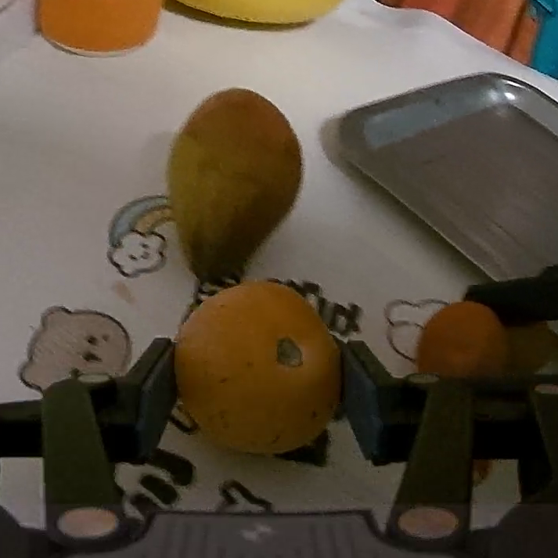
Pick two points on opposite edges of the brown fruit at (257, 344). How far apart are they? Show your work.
Actual size: about 4.5 cm
Opposite edges: (257, 282), (257, 453)
Apparent size = 453 - 282 = 171 px
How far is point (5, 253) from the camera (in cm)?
20.0
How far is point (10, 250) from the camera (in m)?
0.20
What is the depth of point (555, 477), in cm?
6.6
